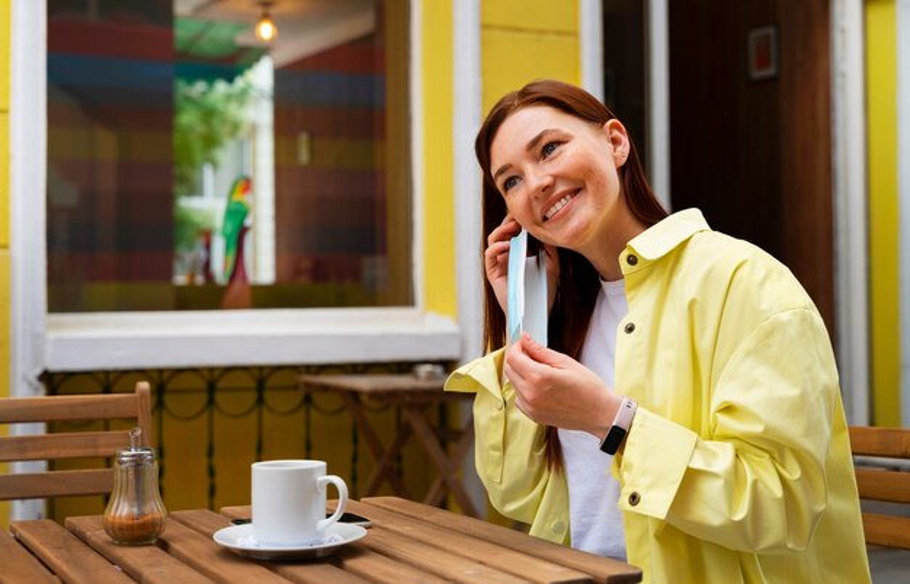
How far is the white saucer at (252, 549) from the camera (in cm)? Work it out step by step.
Endpoints: (212, 539), (365, 536)
Physical span ≈ 20.6 cm
Span in pixels = √((365 − 212)² + (539 − 536)²) = 153 px
Focal length ≈ 1320 px
Depth = focal length × physical span / span in pixels = 1320 × 20.6 / 153 = 177.7 cm
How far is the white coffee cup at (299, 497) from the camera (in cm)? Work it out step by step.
Endpoints: (251, 501), (347, 501)
Physical span ≈ 13.1 cm
Span in pixels = 347 − 251 = 96 px
Depth = focal length × physical span / span in pixels = 1320 × 13.1 / 96 = 180.1 cm
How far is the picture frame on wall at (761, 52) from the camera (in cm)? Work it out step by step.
Endpoints: (762, 26), (763, 79)
Physical span ≈ 28.3 cm
Span in pixels = √((763 − 762)² + (79 − 26)²) = 53 px
Depth = focal length × physical span / span in pixels = 1320 × 28.3 / 53 = 704.8 cm
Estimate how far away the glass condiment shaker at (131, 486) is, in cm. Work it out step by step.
Endpoints: (140, 428), (117, 543)
Physical span ≈ 17.2 cm
Span in pixels = √((140 − 117)² + (543 − 428)²) = 117 px
Depth = focal length × physical span / span in pixels = 1320 × 17.2 / 117 = 194.1 cm
